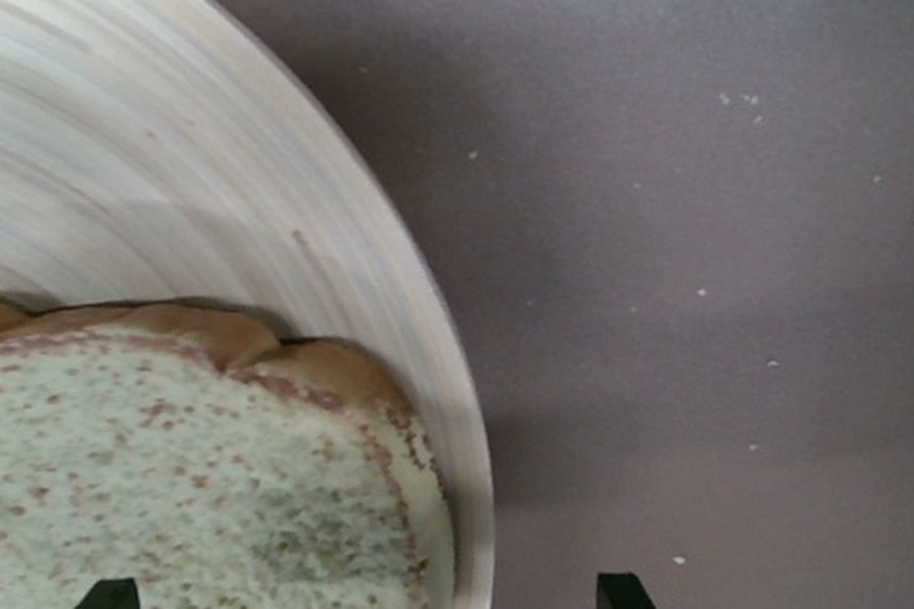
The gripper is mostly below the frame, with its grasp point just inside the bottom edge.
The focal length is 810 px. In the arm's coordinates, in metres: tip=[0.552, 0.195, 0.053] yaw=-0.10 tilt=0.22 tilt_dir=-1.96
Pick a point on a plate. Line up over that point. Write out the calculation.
Plate: at (3, 103)
Spot straight below the gripper: (371, 577)
Error right in the picture ≈ -0.078 m
Error up in the picture ≈ 0.095 m
Picture right, in the arm's axes = (cos(yaw), sin(yaw)) = (cos(-0.10), sin(-0.10)) = (0.995, -0.100)
Picture up, in the arm's axes = (-sin(yaw), cos(yaw)) = (0.100, 0.995)
Move = error right × picture right + error up × picture up = -0.078 × (0.995, -0.100) + 0.095 × (0.100, 0.995) = (-0.068, 0.102) m
Goal = tip + move = (0.552, 0.195) + (-0.068, 0.102) = (0.484, 0.297) m
Length of the move = √((-0.068)² + 0.102²) = 0.123 m
Lined up to begin with (within 0.02 m)? 0.123 ≥ 0.02, so no
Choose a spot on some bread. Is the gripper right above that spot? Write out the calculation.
Bread: at (49, 453)
Spot straight below the gripper: (371, 577)
Error right in the picture ≈ -0.075 m
Error up in the picture ≈ 0.018 m
Picture right, in the arm's axes = (cos(yaw), sin(yaw)) = (cos(-0.10), sin(-0.10)) = (0.995, -0.100)
Picture up, in the arm's axes = (-sin(yaw), cos(yaw)) = (0.100, 0.995)
Move = error right × picture right + error up × picture up = -0.075 × (0.995, -0.100) + 0.018 × (0.100, 0.995) = (-0.073, 0.025) m
Goal = tip + move = (0.552, 0.195) + (-0.073, 0.025) = (0.479, 0.220) m
Length of the move = √((-0.073)² + 0.025²) = 0.077 m
Lined up (within 0.02 m)? 0.077 ≥ 0.02, so no
